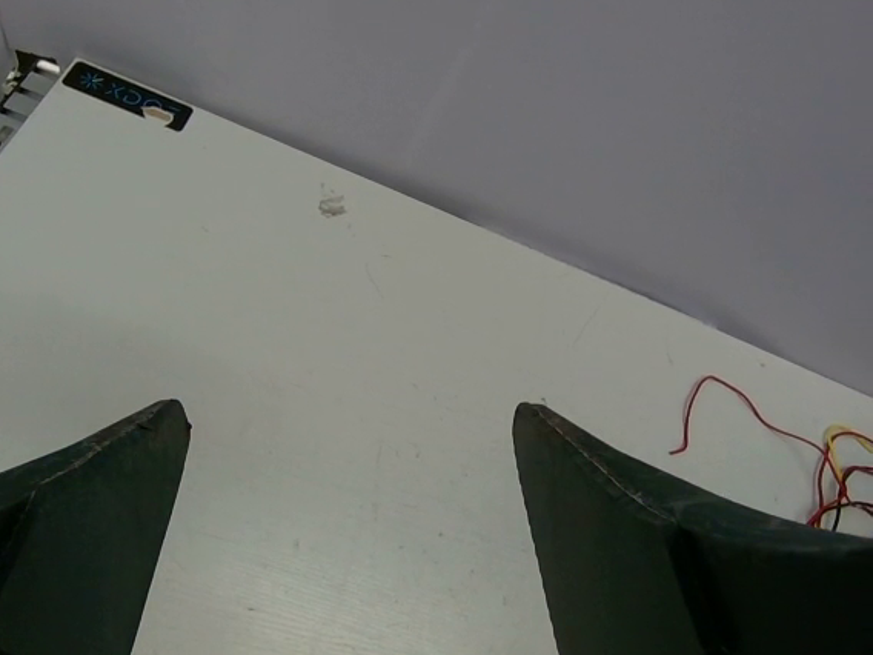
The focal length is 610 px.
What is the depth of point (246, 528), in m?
0.42
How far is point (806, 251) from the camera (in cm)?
56.4
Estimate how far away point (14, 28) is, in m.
0.53
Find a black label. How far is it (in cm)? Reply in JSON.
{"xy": [120, 94], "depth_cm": 54.9}
